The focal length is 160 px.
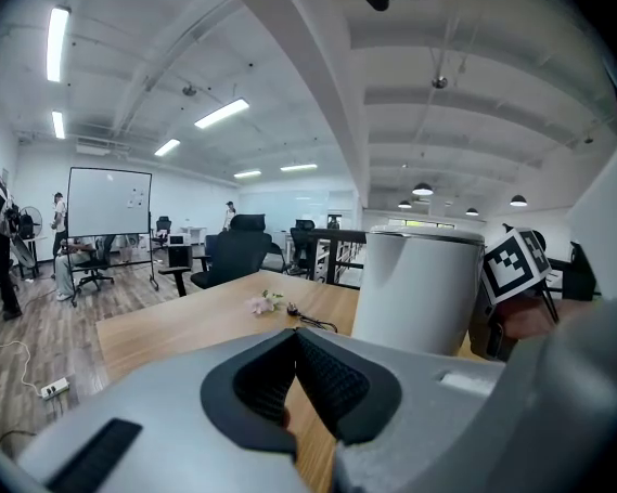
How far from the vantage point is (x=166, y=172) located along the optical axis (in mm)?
4117

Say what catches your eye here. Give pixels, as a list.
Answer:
- kettle (415, 290)

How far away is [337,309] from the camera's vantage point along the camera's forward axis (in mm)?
580

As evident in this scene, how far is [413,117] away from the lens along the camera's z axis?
9.324 ft

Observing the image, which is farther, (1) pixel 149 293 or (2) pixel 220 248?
(1) pixel 149 293

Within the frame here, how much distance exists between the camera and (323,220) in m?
5.877

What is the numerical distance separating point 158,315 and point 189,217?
638.9 cm

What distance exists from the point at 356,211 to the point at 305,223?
11.832ft

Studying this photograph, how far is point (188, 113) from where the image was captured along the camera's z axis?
269.3 cm

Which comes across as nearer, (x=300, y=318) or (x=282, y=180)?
(x=300, y=318)

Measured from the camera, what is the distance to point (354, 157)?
7.975ft

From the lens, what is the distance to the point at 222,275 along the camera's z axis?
1.198m

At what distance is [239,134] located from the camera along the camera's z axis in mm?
4065

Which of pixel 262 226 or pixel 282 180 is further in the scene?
pixel 282 180

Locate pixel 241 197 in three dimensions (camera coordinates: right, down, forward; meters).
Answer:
(-2.704, -1.986, 6.125)

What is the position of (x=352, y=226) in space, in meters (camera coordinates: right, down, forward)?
(1.610, -0.703, 5.814)

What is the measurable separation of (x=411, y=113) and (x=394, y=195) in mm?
3892

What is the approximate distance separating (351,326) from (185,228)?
21.640ft
